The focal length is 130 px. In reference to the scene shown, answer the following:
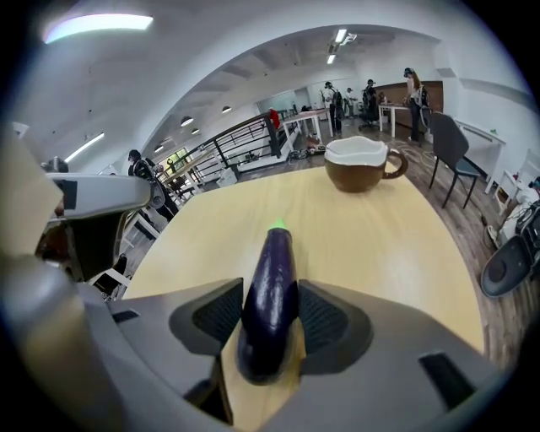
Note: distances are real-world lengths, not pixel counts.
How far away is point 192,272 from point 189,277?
0.034 feet

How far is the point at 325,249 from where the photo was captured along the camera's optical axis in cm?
14.1

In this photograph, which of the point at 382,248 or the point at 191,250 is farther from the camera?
the point at 191,250

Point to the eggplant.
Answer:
[272, 269]

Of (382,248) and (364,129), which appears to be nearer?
(382,248)

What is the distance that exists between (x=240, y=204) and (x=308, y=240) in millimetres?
166

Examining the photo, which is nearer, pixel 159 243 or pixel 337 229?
pixel 337 229

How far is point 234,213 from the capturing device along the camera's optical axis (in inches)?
9.88

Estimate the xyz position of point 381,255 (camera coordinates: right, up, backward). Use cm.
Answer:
(11.9, -4.1, -11.0)

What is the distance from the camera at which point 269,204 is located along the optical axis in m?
0.232

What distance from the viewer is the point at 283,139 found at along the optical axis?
2905mm

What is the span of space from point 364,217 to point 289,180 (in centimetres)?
16.1

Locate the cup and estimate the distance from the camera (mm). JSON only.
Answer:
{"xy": [358, 164], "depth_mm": 138}

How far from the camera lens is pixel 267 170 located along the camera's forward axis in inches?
94.19

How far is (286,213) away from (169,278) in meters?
0.246

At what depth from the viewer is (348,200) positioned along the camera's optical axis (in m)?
0.177

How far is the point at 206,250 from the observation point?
0.673ft

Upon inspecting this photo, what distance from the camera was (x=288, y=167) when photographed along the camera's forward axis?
2188 millimetres

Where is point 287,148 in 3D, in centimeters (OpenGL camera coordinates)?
(35.9, 162.5, -281.1)
